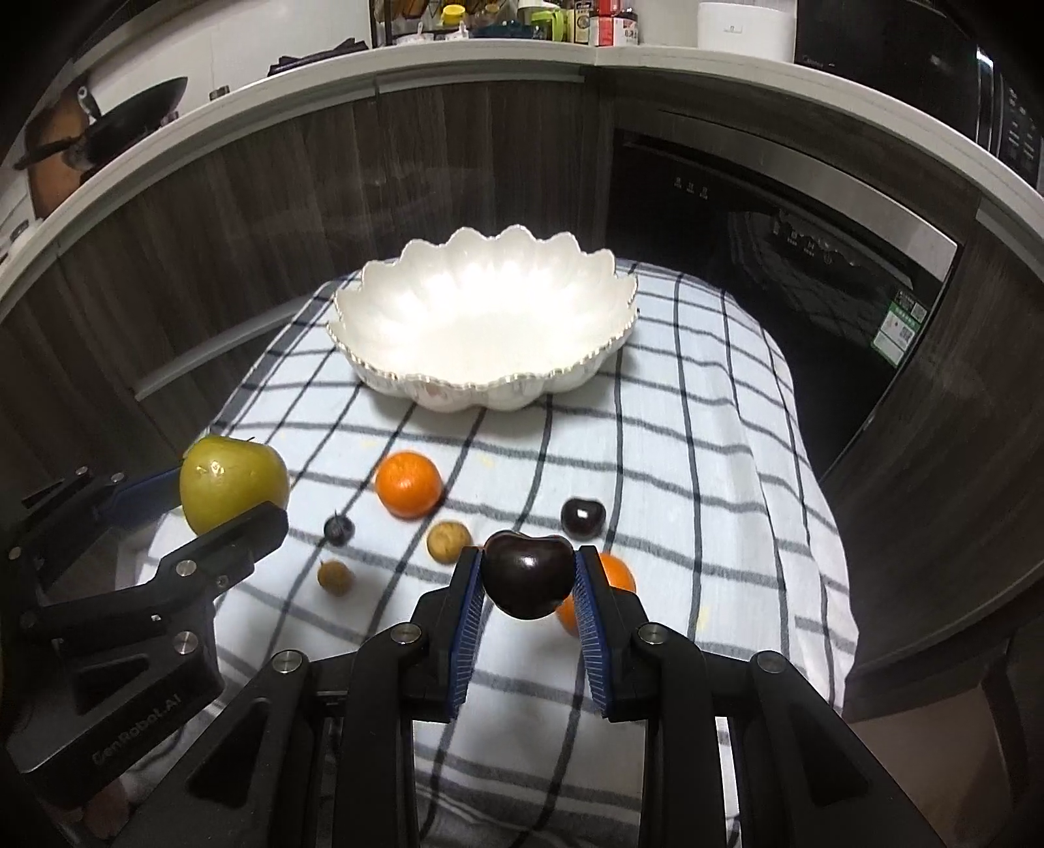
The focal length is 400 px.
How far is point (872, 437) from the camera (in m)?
0.373
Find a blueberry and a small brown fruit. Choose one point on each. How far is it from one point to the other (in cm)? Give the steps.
Blueberry: pixel (338, 529), depth ≈ 24.6 cm
Small brown fruit: pixel (449, 540), depth ≈ 23.3 cm
Gap in the image plane ≈ 8.1 cm
Depth gap = 24.6 - 23.3 = 1.3 cm
Straight-line distance = √(gap in the image plane² + depth gap²) = √(8.1² + 1.3²) = 8.2 cm
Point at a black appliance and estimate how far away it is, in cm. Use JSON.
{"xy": [783, 222], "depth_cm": 37.4}
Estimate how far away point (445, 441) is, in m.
0.312
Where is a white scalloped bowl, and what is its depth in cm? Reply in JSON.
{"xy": [392, 382], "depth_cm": 27.4}
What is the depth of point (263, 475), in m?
0.121
